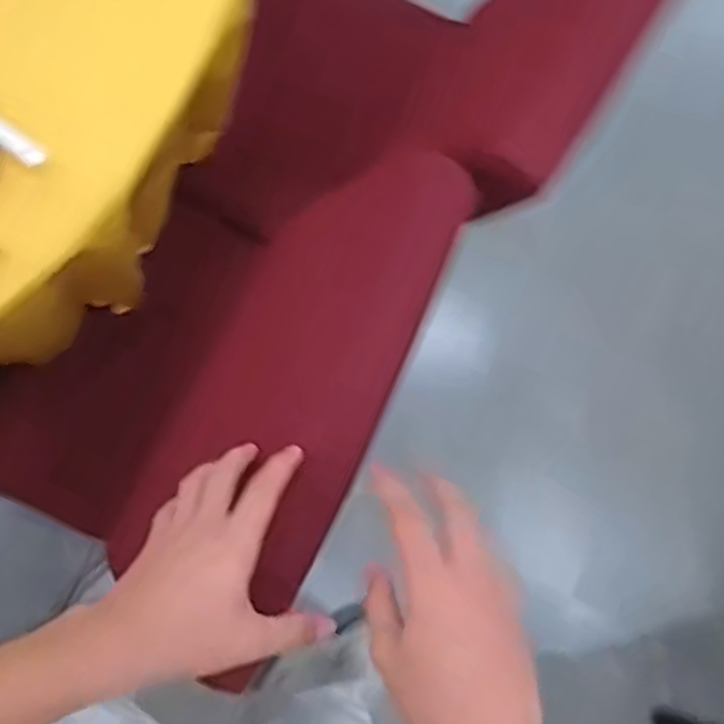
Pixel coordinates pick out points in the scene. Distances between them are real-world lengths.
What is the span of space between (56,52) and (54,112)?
2.63 inches

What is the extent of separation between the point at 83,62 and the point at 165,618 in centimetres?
61.0

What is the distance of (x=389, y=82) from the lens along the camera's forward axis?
106.8 centimetres

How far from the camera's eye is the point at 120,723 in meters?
0.629

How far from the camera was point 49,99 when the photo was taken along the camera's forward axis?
31.92 inches

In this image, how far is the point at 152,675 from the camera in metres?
0.454

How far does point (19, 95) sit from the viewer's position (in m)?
0.805

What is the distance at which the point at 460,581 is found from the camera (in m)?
0.462

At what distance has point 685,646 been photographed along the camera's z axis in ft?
5.815

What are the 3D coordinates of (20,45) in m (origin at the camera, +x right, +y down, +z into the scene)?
(-0.370, -0.345, 0.797)

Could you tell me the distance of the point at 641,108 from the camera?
7.955 feet

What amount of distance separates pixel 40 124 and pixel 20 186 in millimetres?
135

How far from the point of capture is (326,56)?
3.451 ft

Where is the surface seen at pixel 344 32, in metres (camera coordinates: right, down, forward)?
(-0.027, -0.434, 1.040)

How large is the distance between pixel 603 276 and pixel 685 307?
203 mm

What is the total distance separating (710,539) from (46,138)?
1.780 metres

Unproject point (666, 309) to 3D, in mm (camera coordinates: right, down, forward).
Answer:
(708, -145, 2172)
